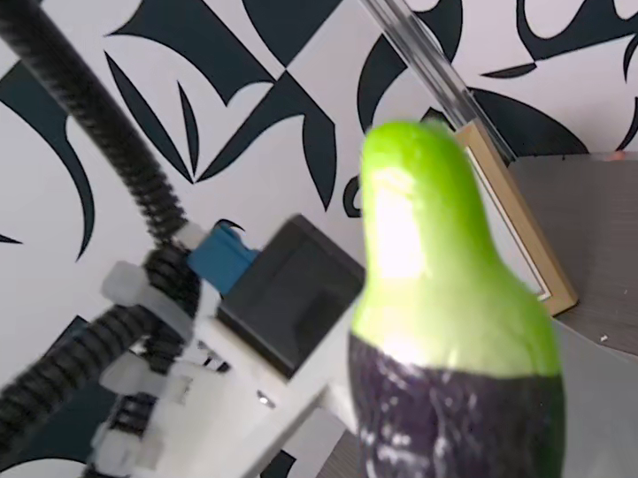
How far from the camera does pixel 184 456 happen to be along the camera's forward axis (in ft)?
0.511

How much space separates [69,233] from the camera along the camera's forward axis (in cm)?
65.9

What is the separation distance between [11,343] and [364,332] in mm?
650

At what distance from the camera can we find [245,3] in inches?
27.53

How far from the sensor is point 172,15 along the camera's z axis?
26.53 inches

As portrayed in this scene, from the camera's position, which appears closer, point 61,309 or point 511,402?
point 511,402

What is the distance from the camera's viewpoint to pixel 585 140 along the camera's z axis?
67.9 centimetres

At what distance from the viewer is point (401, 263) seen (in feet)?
0.241

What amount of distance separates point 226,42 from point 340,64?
5.28 inches

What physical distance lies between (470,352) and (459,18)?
69.0cm

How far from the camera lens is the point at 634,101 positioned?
0.574m

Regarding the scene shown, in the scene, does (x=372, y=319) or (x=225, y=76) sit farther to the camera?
(x=225, y=76)

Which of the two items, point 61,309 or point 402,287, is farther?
point 61,309

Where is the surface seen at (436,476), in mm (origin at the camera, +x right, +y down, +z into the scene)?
(13, 25, 65)

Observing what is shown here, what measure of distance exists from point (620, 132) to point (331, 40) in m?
0.360

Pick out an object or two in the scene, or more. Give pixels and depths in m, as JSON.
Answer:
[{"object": "eggplant", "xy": [456, 447], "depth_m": 0.065}]

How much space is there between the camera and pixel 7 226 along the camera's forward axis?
2.103ft

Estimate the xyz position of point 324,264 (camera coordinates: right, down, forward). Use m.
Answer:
(0.003, 0.006, 0.149)
